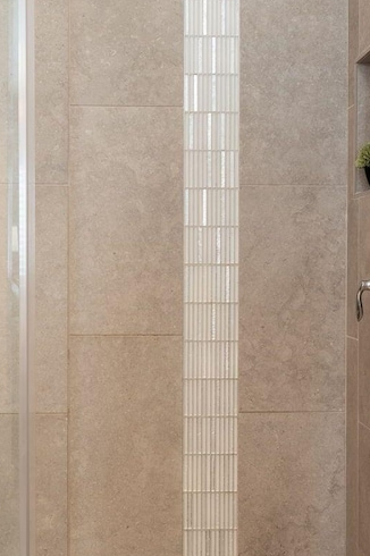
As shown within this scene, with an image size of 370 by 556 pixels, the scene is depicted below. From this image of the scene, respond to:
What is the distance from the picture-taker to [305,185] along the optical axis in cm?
172

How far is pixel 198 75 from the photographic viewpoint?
1.68 metres

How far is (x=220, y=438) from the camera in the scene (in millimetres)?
1719

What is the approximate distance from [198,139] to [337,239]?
1.34 feet

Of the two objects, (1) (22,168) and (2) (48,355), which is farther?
(2) (48,355)

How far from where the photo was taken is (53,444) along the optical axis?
5.49 feet

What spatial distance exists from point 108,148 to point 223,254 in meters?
0.37

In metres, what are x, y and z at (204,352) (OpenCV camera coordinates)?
(0.05, 0.17, 1.71)

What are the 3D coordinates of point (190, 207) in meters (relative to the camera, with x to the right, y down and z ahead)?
(0.01, -0.17, 1.69)

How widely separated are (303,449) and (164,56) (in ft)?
3.22

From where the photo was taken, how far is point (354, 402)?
169cm

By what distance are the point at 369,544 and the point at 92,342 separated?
2.44 feet

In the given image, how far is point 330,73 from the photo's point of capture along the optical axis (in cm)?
171

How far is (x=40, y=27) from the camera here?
162 centimetres

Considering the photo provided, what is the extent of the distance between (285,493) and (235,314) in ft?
1.44

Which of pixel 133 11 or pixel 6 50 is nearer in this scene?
pixel 6 50

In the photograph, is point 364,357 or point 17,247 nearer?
point 17,247

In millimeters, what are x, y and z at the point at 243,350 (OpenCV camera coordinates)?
(136, 169, 1719)

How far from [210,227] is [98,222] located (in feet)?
0.87

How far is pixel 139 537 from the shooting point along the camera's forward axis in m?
1.70

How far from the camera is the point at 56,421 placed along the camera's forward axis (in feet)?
5.49
